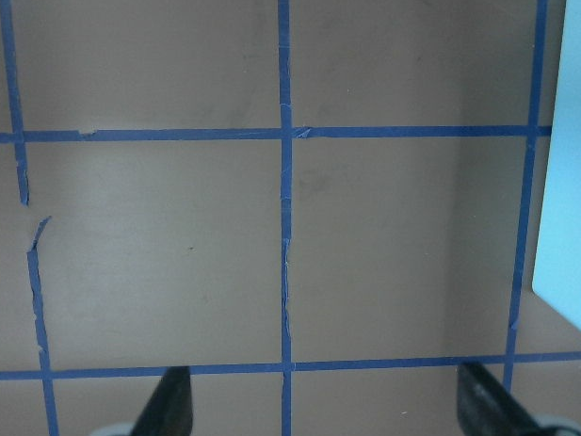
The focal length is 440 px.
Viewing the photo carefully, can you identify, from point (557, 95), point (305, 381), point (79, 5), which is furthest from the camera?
point (305, 381)

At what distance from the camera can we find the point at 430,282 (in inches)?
17.65

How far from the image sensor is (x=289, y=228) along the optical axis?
1.408 feet

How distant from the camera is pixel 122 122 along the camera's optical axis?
1.314 ft

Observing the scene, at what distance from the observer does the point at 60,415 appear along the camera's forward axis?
45.9 centimetres

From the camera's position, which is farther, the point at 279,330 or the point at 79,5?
the point at 279,330

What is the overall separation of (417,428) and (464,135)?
0.320 metres

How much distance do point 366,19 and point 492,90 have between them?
13.6cm

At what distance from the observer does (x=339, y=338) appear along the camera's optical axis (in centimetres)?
45.7

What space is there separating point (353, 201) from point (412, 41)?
0.511ft

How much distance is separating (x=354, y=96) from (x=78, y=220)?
28.6 centimetres

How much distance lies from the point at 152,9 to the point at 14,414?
431mm

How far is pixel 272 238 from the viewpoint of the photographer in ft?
1.413

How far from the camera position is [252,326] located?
449 mm

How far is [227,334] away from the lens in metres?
0.449

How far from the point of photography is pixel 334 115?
0.408 m

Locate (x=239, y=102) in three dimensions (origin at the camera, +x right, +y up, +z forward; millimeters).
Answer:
(-47, 106, 402)

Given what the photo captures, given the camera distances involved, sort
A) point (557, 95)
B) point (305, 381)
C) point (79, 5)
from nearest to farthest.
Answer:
point (79, 5), point (557, 95), point (305, 381)

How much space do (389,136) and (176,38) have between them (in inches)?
8.39

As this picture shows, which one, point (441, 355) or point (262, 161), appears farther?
point (441, 355)

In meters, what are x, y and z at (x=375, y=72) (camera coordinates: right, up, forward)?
(0.078, 0.134, 0.402)

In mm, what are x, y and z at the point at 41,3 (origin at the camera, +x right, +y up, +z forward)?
(-216, 187, 376)

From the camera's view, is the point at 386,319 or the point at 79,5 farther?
the point at 386,319
